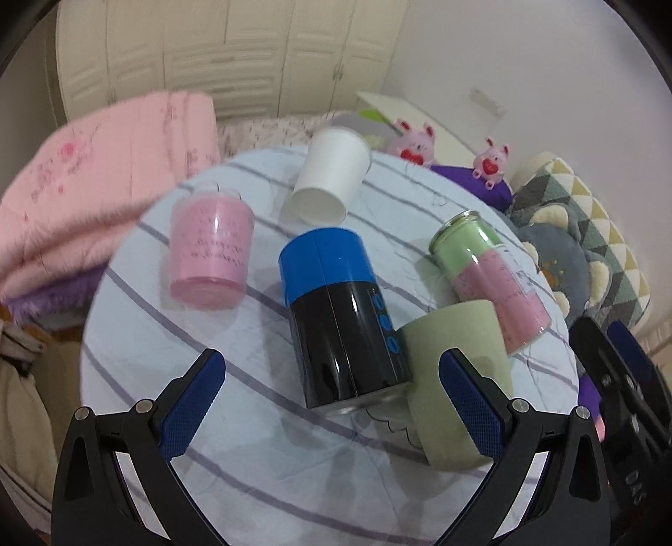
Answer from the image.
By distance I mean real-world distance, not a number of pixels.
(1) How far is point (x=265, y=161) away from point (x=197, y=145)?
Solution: About 61.6 centimetres apart.
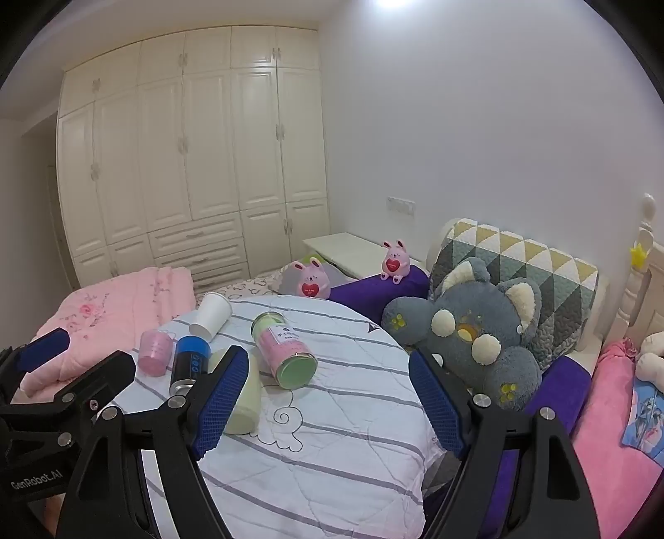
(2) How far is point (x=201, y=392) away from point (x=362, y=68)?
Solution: About 191.5 centimetres apart.
